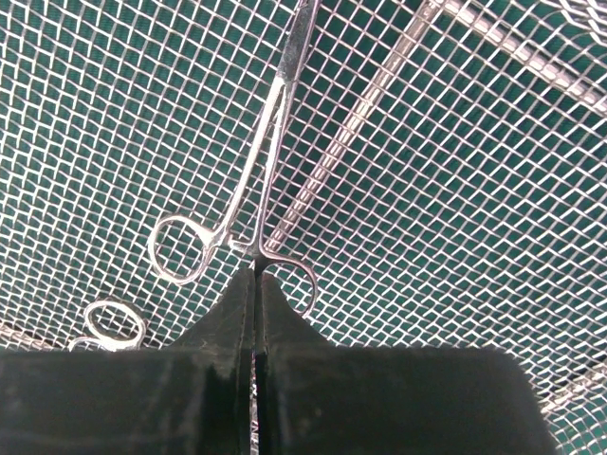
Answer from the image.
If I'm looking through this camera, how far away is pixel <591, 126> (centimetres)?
Maybe 13.4cm.
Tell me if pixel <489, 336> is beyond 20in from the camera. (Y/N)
N
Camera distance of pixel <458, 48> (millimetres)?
124mm or so.
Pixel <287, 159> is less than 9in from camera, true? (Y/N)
Y
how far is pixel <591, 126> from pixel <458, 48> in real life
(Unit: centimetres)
roughly 4.9cm
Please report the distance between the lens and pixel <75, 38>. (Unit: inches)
The camera is 4.8in from pixel <75, 38>.
